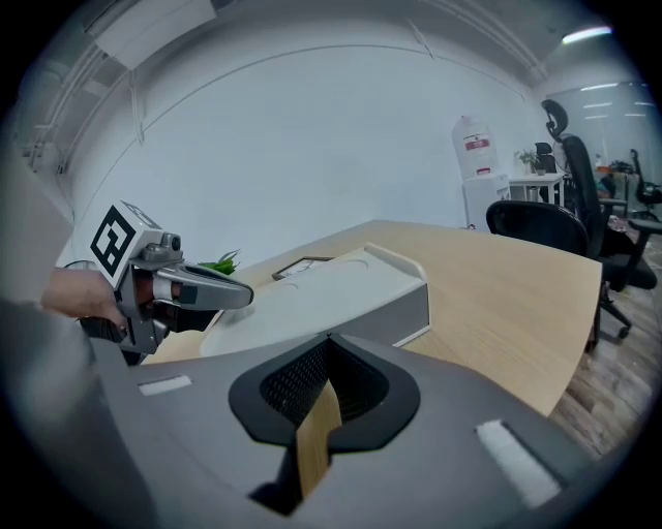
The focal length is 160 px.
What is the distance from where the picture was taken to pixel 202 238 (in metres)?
0.84

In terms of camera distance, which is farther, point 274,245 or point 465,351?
point 274,245

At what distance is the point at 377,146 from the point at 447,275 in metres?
0.99

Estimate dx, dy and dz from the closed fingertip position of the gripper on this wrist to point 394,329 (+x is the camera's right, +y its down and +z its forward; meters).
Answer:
(0.069, 0.015, 0.034)

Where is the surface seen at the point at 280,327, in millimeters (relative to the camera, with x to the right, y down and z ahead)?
(-50, 66, 142)

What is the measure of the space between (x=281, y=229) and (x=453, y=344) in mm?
938

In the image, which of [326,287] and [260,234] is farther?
[260,234]

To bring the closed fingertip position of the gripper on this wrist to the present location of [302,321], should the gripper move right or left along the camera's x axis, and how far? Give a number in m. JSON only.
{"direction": "left", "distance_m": 0.021}

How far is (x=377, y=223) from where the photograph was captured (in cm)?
82.3

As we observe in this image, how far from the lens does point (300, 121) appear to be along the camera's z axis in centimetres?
75.2

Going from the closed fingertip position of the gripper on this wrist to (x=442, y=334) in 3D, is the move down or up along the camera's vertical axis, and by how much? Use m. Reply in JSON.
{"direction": "down", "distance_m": 0.030}

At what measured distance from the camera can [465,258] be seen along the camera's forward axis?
245mm

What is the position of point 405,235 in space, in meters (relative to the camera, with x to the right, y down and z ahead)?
(0.244, -0.082, 0.486)

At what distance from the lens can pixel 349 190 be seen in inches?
36.05

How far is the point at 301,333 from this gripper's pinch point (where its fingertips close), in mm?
30

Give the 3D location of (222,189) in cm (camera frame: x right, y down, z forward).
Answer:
(-66.1, -42.7, 78.7)

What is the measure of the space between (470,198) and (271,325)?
1575mm

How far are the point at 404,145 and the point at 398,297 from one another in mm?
1200

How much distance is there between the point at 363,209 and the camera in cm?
96.3

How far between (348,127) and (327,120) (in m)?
0.14

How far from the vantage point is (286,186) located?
85.1 centimetres

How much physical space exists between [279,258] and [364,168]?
750 mm

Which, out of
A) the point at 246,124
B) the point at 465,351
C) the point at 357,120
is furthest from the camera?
the point at 357,120

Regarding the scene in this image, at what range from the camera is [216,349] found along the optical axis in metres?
0.13

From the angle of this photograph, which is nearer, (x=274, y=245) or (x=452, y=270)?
(x=452, y=270)

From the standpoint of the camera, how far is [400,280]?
14.7 centimetres

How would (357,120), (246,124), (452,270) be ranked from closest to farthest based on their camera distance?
(452,270), (246,124), (357,120)
